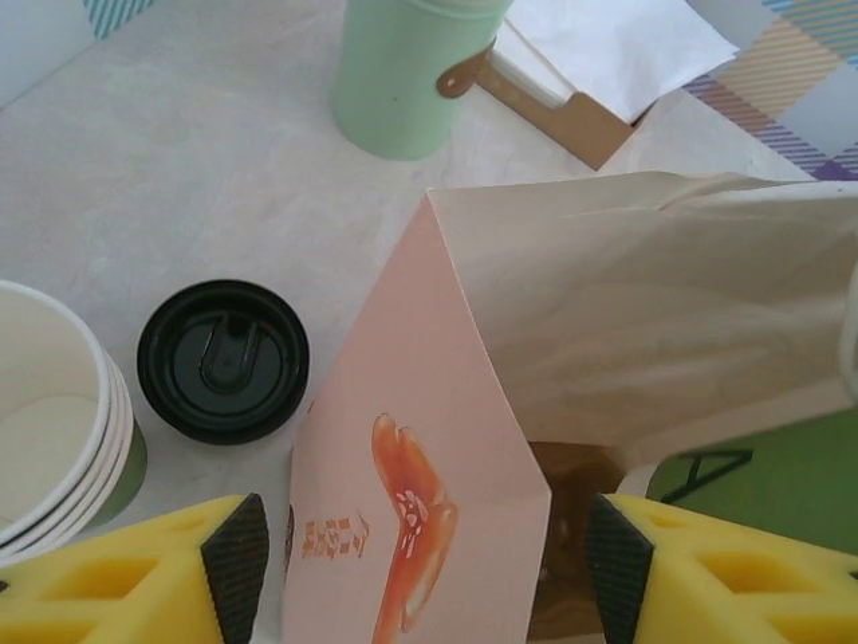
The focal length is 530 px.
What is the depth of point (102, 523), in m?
0.279
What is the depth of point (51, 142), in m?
0.356
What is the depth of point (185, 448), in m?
0.311
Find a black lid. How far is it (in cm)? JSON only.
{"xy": [224, 349], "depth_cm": 30.5}
